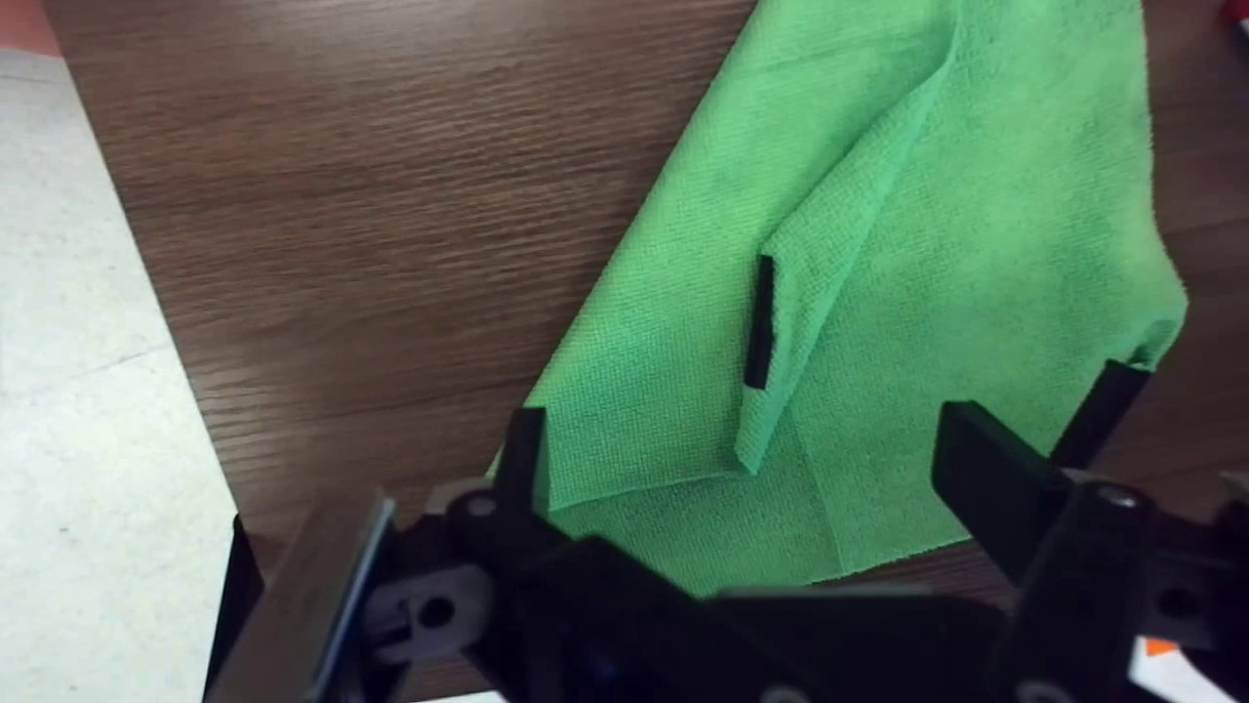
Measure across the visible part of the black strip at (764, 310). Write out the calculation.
Physical size ≈ 5.1 cm
Endpoints: (754, 387), (771, 258)
Size in the image = √((771 - 754)² + (387 - 258)²) = 130 px
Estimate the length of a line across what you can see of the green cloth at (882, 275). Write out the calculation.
Physical size ≈ 22.2 cm
Endpoints: (574, 323), (1157, 234)
Size in the image = √((1157 - 574)² + (323 - 234)²) = 590 px
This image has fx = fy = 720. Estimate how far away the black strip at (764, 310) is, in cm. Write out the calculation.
Depth = focal length · physical size / size in the image = 720 · 5.1 / 130 = 28.2 cm
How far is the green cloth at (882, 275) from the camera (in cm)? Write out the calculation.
Depth = focal length · physical size / size in the image = 720 · 22.2 / 590 = 27.1 cm
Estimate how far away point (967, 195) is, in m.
0.267
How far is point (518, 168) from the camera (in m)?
0.262
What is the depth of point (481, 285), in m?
0.277
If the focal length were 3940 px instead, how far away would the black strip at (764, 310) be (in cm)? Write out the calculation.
Depth = focal length · physical size / size in the image = 3940 · 5.1 / 130 = 154.6 cm
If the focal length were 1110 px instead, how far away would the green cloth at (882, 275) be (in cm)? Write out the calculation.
Depth = focal length · physical size / size in the image = 1110 · 22.2 / 590 = 41.8 cm
